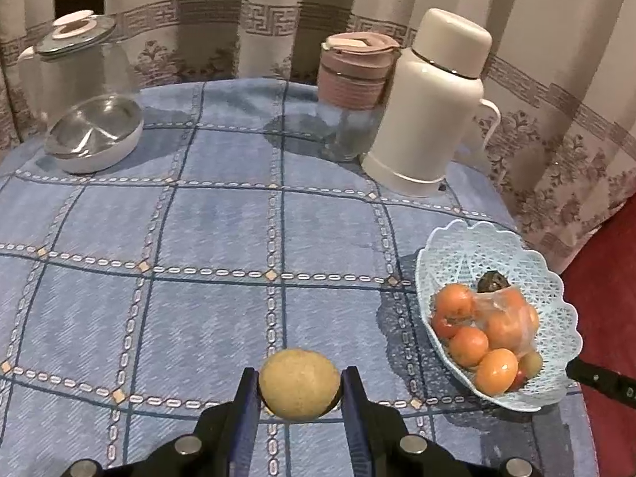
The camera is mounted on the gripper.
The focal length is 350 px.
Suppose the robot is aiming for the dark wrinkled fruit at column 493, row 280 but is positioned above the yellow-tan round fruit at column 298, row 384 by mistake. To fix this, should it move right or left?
right
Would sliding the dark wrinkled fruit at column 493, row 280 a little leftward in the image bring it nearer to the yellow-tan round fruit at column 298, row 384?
yes
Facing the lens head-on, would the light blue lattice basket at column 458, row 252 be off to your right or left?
left
